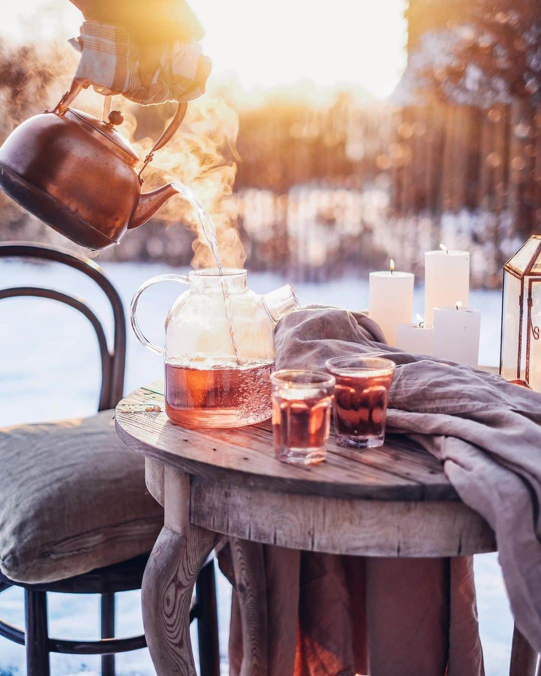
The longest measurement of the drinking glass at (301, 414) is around nine centimetres.
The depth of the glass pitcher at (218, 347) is one hundred twenty-three centimetres.
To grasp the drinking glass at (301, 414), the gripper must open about five centimetres.
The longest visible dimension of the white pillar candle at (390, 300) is eleven centimetres.
